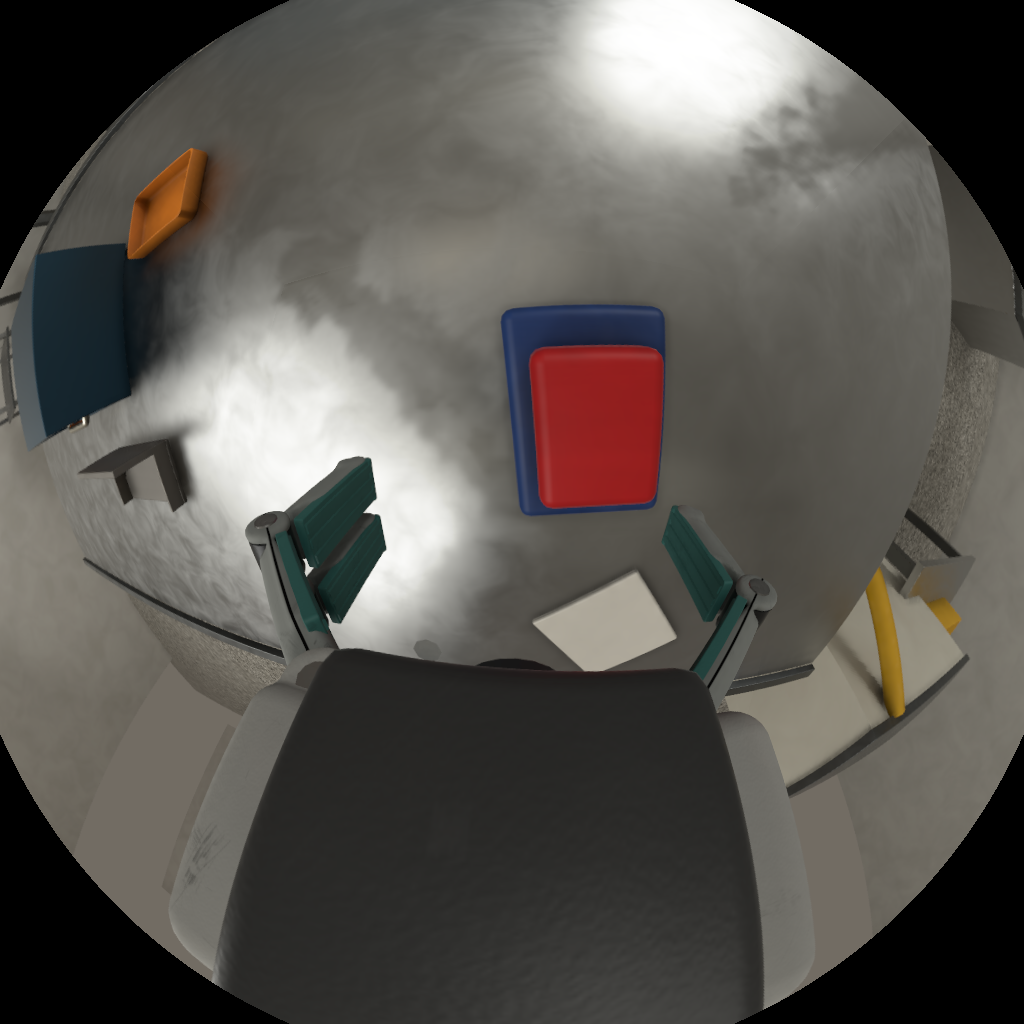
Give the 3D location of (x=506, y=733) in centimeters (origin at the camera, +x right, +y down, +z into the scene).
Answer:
(0.0, 1.4, 1.8)

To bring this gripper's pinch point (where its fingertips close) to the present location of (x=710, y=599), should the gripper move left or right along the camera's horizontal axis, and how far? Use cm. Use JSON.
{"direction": "right", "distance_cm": 5.8}

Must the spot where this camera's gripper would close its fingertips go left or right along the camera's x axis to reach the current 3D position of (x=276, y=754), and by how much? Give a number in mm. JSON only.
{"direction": "left", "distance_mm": 34}

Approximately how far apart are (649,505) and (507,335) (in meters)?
0.147

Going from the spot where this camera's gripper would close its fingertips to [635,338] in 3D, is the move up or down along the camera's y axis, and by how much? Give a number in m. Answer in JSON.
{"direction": "up", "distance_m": 0.102}

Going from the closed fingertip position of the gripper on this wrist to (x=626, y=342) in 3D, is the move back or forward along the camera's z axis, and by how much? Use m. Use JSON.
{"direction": "forward", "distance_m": 0.038}

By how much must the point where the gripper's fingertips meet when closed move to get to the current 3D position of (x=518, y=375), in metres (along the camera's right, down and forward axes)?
(-0.001, -0.081, 0.053)

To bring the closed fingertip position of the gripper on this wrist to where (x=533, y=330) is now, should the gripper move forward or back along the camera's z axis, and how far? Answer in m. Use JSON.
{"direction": "forward", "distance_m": 0.039}

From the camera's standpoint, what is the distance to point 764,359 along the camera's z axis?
0.640 ft

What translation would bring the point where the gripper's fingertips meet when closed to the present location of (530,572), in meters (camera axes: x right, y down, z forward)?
(0.013, 0.055, 0.176)

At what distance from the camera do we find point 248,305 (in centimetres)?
18.9

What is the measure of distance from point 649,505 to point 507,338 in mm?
145

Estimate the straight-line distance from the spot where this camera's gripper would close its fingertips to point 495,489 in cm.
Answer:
13.8

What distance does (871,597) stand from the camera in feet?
1.462

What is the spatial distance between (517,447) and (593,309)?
9.7cm

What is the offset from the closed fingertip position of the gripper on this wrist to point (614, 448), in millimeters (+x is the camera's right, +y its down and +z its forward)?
(49, -34, 36)

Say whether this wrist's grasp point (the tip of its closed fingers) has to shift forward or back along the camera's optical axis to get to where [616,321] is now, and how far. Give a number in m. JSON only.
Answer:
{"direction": "forward", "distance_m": 0.032}

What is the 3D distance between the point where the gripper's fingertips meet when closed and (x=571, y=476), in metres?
0.057

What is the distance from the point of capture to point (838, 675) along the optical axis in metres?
0.462

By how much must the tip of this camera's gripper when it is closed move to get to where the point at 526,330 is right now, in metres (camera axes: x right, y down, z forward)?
(0.004, -0.104, 0.039)
